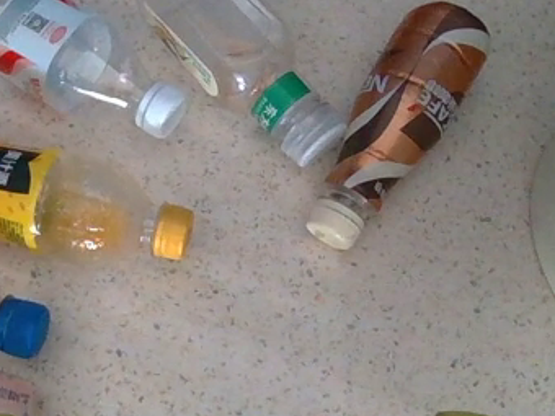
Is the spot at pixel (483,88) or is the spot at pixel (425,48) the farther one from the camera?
the spot at pixel (483,88)
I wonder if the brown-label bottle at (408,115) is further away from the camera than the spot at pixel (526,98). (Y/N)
N
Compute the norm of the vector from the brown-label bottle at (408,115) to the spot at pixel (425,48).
roughly 4.4cm
